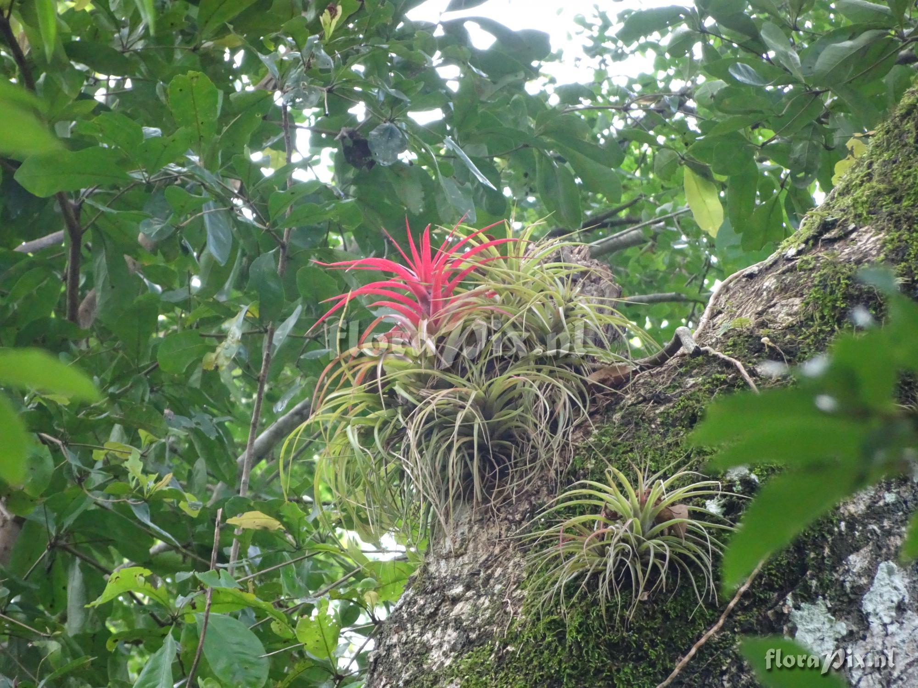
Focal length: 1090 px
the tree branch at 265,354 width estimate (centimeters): 0.8
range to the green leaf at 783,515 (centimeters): 50.3
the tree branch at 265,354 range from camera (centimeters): 121.9
